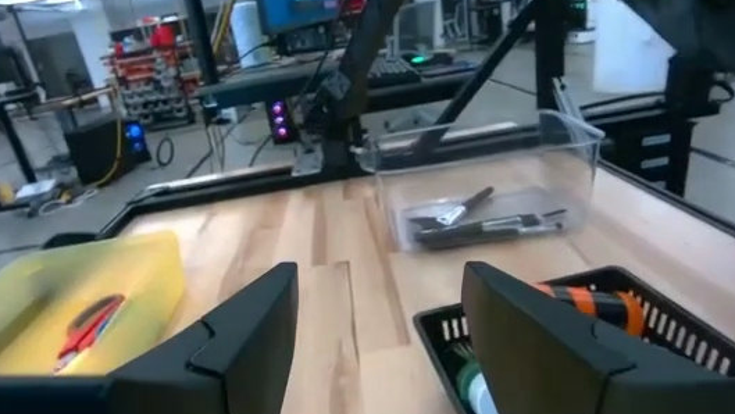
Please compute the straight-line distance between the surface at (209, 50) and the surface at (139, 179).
Roughly 3.668 metres in a straight line.
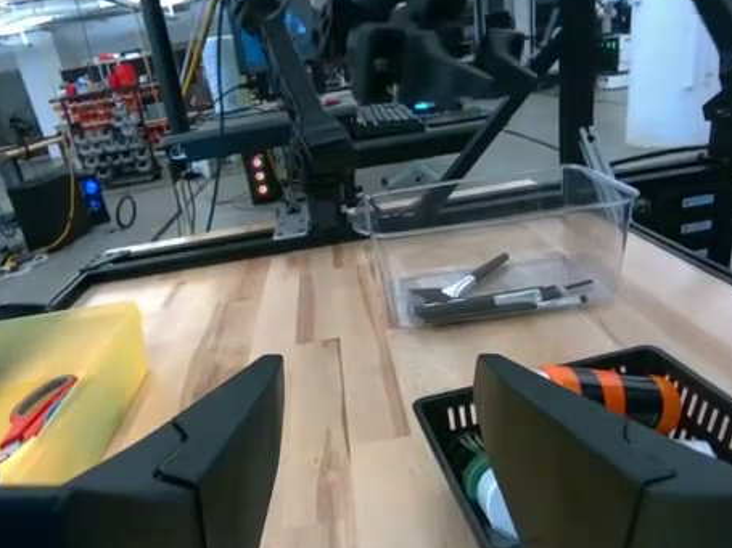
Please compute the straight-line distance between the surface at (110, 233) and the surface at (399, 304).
Roughly 4.690 metres in a straight line.
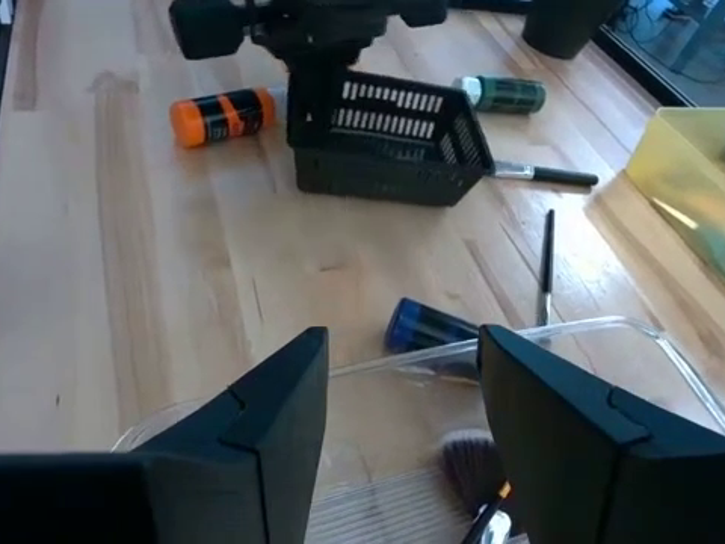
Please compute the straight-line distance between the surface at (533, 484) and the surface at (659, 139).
Roughly 0.481 metres in a straight line.
